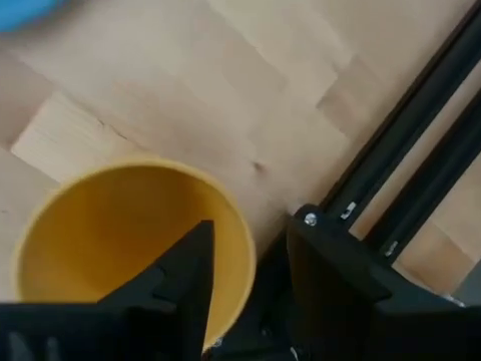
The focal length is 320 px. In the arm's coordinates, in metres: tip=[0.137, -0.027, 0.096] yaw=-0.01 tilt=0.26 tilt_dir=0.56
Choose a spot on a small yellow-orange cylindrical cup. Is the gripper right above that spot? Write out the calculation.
Small yellow-orange cylindrical cup: pixel (130, 246)
Where the gripper would land: (205, 173)
Gap right in the image ≈ -0.051 m
Gap up in the image ≈ -0.046 m
Image right, in the arm's axes = (cos(yaw), sin(yaw)) = (cos(-0.01), sin(-0.01)) = (1.000, -0.010)
Image up, in the arm's axes = (-sin(yaw), cos(yaw)) = (0.010, 1.000)
Move = gap right · image right + gap up · image up = -0.051 · (1.000, -0.010) + (-0.046) · (0.010, 1.000) = (-0.051, -0.045) m
Goal = tip + move = (0.137, -0.027) + (-0.051, -0.045) = (0.086, -0.072) m
Length of the move = √((-0.051)² + (-0.045)²) = 0.068 m
Lined up (within 0.02 m)? 0.068 ≥ 0.02, so no
